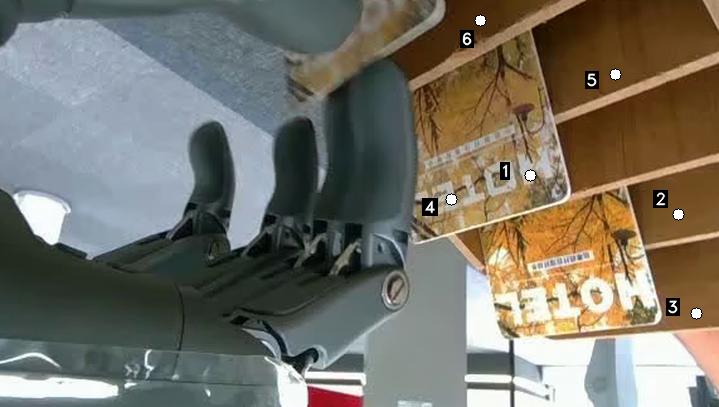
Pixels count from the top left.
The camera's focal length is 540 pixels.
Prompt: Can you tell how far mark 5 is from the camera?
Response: About 15.4 centimetres.

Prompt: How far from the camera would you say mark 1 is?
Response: About 17.0 centimetres.

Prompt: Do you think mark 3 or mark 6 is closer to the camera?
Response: Mark 6.

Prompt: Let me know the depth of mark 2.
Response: About 18.9 centimetres.

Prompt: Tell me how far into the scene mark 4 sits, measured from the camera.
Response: About 18.9 centimetres.

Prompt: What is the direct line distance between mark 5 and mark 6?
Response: About 4.2 centimetres.

